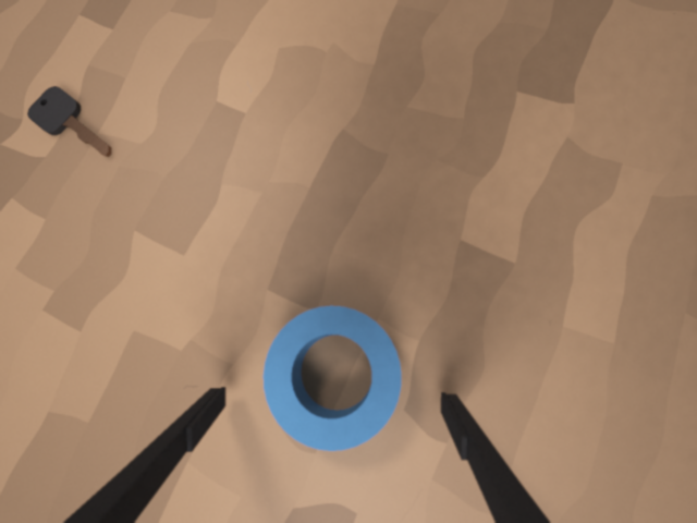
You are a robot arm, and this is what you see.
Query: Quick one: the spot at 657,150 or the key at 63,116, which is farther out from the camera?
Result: The key at 63,116.
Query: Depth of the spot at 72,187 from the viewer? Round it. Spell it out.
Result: Twenty centimetres.
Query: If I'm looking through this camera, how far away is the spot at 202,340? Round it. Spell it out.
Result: Seventeen centimetres.
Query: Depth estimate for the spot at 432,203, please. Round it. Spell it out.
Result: Eighteen centimetres.
